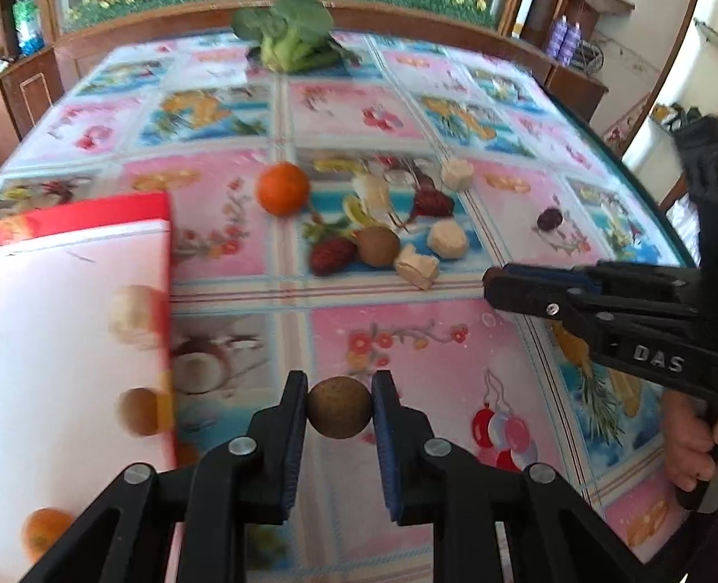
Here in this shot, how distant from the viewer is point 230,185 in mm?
222

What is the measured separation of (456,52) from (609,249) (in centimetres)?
45.4

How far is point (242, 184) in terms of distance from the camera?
22.4 centimetres

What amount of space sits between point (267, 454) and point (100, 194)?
0.786 ft

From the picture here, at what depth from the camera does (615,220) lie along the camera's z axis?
305 millimetres

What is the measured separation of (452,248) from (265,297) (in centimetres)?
11.4

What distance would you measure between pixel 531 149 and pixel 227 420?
0.402 meters

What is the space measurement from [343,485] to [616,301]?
136 mm

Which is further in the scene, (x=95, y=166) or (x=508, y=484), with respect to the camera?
(x=95, y=166)

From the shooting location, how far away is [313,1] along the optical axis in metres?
0.305

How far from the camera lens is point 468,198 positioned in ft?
0.846

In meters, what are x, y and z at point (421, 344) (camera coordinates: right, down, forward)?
(0.032, 0.027, 0.177)

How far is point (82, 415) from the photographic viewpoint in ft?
0.376

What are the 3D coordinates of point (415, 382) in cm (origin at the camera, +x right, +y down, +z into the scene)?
(2.8, 4.4, 16.4)

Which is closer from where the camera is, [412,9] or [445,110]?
[445,110]

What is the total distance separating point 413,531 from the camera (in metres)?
0.122

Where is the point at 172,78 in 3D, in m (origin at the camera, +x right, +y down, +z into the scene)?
(-0.225, -0.267, 0.324)

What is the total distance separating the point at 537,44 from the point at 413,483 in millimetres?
1777

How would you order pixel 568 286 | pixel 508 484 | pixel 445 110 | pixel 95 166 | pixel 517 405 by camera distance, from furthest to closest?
pixel 445 110
pixel 95 166
pixel 517 405
pixel 568 286
pixel 508 484

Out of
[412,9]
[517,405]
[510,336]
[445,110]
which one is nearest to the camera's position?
[517,405]

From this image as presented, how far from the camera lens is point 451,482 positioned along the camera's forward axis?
6.5 centimetres

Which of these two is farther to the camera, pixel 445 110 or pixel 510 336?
pixel 445 110

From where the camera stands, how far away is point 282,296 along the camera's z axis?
179 millimetres
